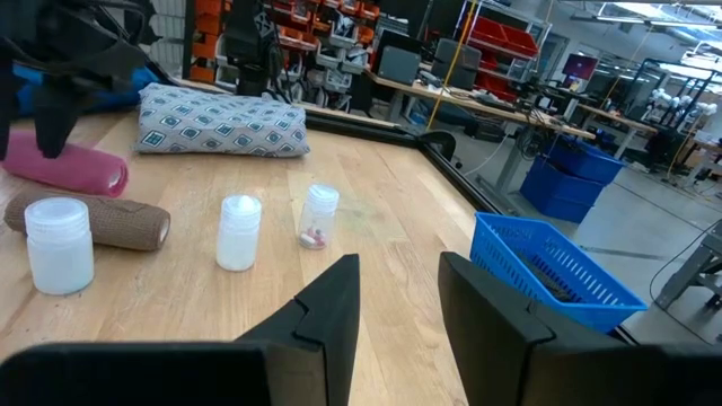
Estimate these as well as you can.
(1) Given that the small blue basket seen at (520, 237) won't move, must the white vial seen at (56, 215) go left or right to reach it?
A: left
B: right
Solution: B: right
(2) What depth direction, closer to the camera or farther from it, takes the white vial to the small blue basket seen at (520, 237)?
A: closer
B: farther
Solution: B: farther
